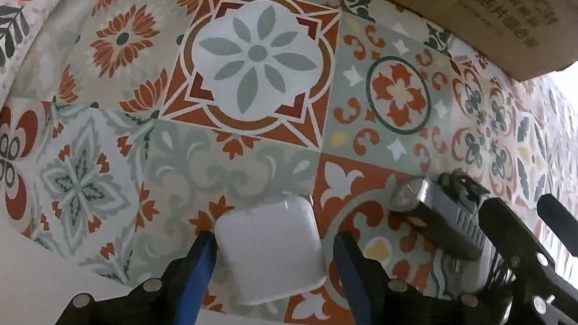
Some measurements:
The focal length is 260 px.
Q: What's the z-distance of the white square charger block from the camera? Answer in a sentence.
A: The depth at the white square charger block is 105mm.
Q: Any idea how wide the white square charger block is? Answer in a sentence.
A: The white square charger block measures 41mm across.
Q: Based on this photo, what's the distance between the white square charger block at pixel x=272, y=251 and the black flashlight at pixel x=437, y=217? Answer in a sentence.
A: The segment joining the white square charger block and the black flashlight has a length of 87mm.
